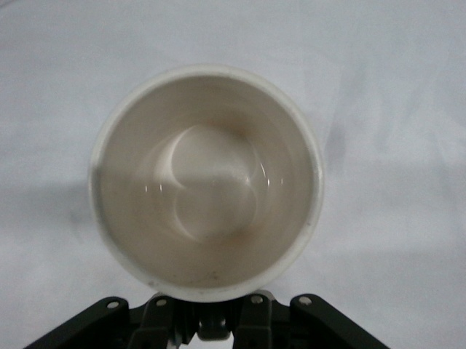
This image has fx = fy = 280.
How much jaw opening does the cup require?
3.5 inches.
depth from camera for the cup
6.9 inches.
